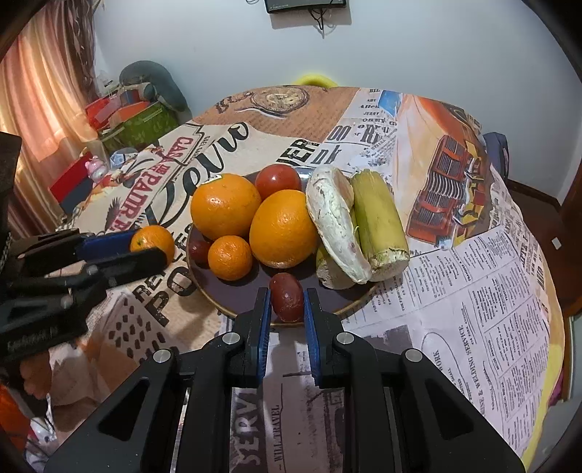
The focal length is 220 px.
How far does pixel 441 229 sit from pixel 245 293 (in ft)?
0.66

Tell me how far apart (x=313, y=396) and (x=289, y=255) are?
102mm

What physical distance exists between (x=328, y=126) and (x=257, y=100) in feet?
0.60

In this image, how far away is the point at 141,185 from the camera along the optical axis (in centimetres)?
30.7

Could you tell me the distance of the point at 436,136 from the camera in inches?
10.98

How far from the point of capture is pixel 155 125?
3.856 feet

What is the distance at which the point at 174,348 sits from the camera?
0.506 ft

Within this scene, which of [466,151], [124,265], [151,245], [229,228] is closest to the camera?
[124,265]

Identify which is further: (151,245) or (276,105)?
(276,105)

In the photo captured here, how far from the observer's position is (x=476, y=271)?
0.502 feet

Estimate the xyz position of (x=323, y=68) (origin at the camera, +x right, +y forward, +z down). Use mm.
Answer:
(211, 925, -919)

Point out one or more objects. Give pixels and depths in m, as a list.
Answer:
- printed newspaper-style cloth (473,291): 0.144 m
- dark plate (236,295): 0.174 m
- small mandarin (229,257): 0.171 m
- red tomato (278,180): 0.215 m
- small dark red date-like fruit (287,297): 0.119 m

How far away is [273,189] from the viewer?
21.4 centimetres

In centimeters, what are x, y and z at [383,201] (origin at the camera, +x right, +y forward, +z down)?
(8.0, 16.7, -3.2)

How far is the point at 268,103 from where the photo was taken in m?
0.42

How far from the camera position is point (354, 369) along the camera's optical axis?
61mm

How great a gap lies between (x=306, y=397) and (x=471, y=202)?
279mm

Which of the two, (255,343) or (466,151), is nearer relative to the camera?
(255,343)
